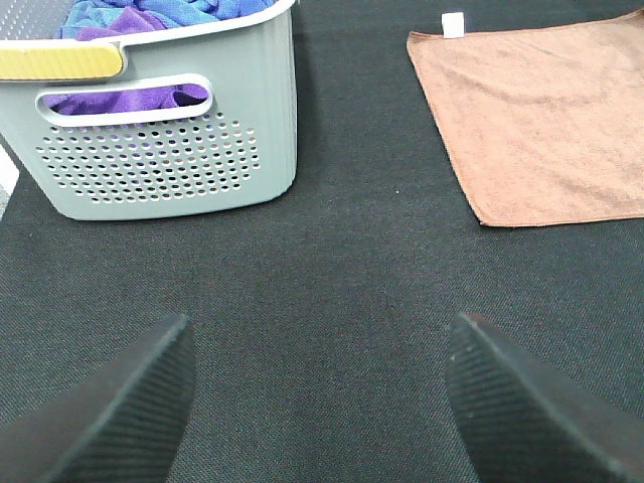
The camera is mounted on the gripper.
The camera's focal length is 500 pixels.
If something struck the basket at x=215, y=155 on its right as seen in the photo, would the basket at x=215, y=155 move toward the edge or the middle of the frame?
the edge

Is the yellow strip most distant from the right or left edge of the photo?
right

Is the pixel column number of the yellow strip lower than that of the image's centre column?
yes

